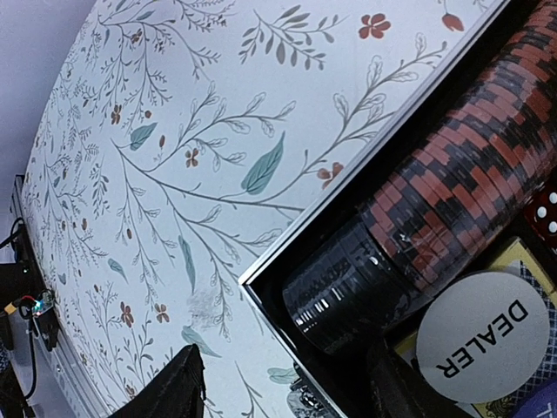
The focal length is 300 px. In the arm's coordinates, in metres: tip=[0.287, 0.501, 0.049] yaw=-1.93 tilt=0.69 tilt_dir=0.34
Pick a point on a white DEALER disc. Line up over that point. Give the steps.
White DEALER disc: pixel (483, 334)
Going straight down, the gripper lands at: (292, 352)
Gap right in the image: about 0.065 m
Gap up in the image: about 0.009 m
Image right, in the arm's axes = (cos(yaw), sin(yaw)) = (cos(-1.93), sin(-1.93)) = (-0.352, -0.936)
Image up, in the arm's axes = (-sin(yaw), cos(yaw)) = (0.936, -0.352)
Move = gap right * image right + gap up * image up = 0.065 * (-0.352, -0.936) + 0.009 * (0.936, -0.352) = (-0.014, -0.064) m
Goal = tip + move = (0.287, 0.501) + (-0.014, -0.064) = (0.273, 0.437) m
Distance to move = sqrt((-0.014)^2 + (-0.064)^2) = 0.066 m
Lined up before the move (within 0.02 m)? 0.066 >= 0.02, so no
